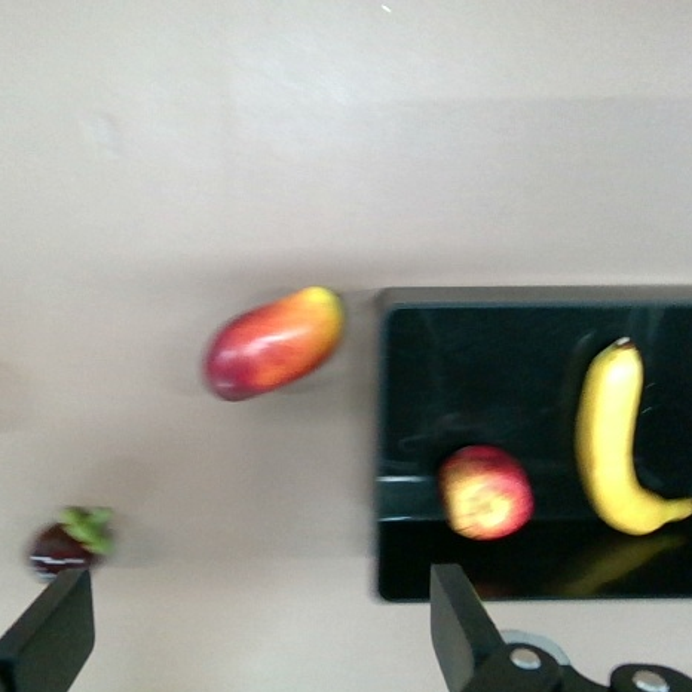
Query: Left or right: which way does the banana @ <634, 511> travel to reach the apple @ <483, 483> in this shot?
Result: Left
Query: Without touching the camera, which way should the box @ <483, 364> be moved sideways so that it's centred horizontally in the frame?
Result: Left
Query: in the photo, does the box @ <483, 364> have to go down or up to get to the apple @ <483, 483>?
Result: Down
Query: Does the red-and-yellow oval fruit @ <269, 348> measure under 3 cm across? Return a boolean.
Result: False
Query: Is the banana @ <634, 511> located up or down from the red-and-yellow oval fruit @ <269, 348>, as seen in the picture?
Result: Down
